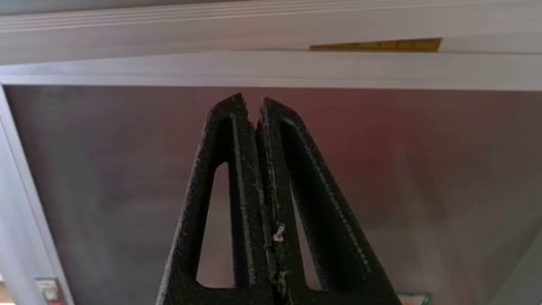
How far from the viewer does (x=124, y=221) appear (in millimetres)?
556

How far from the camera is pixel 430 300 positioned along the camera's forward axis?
68.4 centimetres

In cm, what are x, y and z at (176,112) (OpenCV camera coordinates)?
(-7.6, -3.2, 45.2)

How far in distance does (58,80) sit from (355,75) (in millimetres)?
221

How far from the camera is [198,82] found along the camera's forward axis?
0.430m

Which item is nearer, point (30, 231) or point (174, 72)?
point (174, 72)

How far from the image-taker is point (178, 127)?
1.529ft

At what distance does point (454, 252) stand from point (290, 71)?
297 millimetres

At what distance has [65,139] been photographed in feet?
1.539

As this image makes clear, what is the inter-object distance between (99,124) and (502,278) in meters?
0.459

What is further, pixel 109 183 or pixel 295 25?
pixel 109 183

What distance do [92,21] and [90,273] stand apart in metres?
0.334

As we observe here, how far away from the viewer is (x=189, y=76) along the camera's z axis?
42.6 centimetres

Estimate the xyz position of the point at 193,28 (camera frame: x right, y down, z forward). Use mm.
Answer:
(-54, -86, 394)

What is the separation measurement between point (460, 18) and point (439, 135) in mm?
114

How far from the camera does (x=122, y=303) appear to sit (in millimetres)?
679

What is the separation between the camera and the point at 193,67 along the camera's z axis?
16.54 inches

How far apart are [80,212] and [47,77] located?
168 mm

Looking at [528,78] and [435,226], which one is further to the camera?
[435,226]

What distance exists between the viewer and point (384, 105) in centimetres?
45.7

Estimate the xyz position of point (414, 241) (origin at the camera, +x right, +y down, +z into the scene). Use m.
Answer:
(0.139, 0.087, 0.595)
